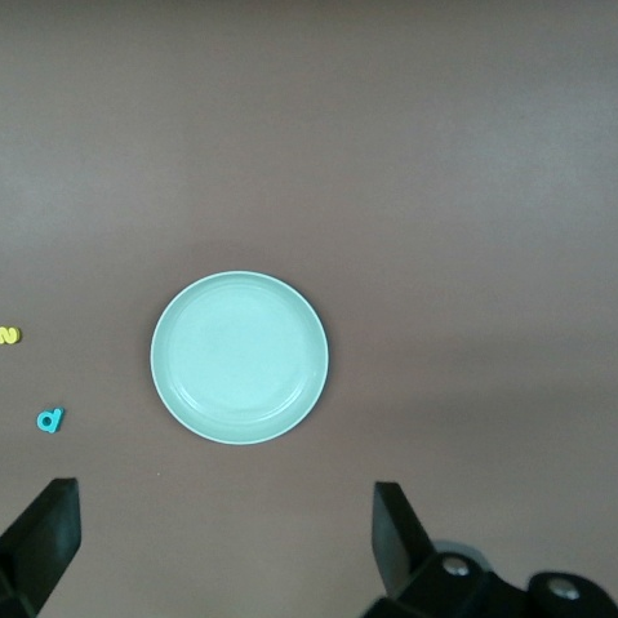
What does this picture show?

A round mint-green plate lies on a plain brownish-grey surface, with two small colourful letter-shaped pieces to its left and black gripper fingers at the bottom edge.

How far must the jaws travel forward to reach the level of the green plate at (239, 356)? A rough figure will do. Tell me briefly.

Roughly 411 millimeters.

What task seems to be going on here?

Unclear; perhaps picking up or placing items

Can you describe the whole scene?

The camera looks down on a smooth brownish-grey surface with an empty, pale green round plate near the middle. To the left are a blue letter-shaped piece and a yellow one partly cut off by the photo's edge. Two black gripper fingers reach in from the bottom corners, and the rest of the surface is bare.

